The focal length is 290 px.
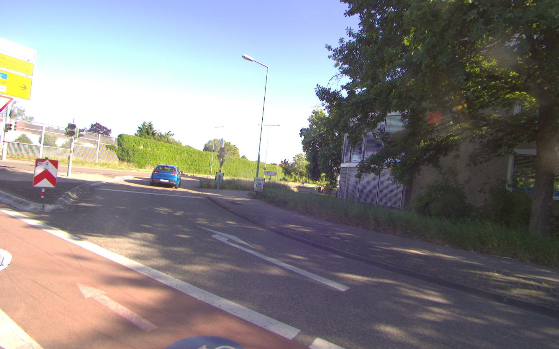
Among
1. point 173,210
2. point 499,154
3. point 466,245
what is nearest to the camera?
point 466,245

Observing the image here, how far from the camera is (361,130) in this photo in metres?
11.7

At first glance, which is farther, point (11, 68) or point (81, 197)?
point (11, 68)

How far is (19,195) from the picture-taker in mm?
8366

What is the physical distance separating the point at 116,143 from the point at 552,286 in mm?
58021

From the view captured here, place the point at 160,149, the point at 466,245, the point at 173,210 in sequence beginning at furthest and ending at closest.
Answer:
1. the point at 160,149
2. the point at 173,210
3. the point at 466,245

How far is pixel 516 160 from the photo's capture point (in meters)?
17.0

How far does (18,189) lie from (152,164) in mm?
49426

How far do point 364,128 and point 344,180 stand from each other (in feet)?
34.0

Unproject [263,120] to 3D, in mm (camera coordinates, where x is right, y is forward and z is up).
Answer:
(-1152, 18700, 3850)

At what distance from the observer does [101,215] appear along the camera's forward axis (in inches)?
313

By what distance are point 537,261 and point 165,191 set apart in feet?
53.6

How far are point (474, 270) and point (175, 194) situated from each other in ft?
45.7

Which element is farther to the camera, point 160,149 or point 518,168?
point 160,149

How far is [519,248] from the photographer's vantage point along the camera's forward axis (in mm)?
8110

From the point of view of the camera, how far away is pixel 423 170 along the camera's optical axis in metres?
17.5

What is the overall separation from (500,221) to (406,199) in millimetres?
7236

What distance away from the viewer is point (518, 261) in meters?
7.77

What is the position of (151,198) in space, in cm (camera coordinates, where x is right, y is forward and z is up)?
(-585, 1299, -69)

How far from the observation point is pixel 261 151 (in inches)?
741

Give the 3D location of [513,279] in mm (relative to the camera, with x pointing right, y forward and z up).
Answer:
(4771, 5885, -1922)

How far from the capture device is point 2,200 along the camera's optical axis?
794 centimetres

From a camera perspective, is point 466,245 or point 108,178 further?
point 108,178
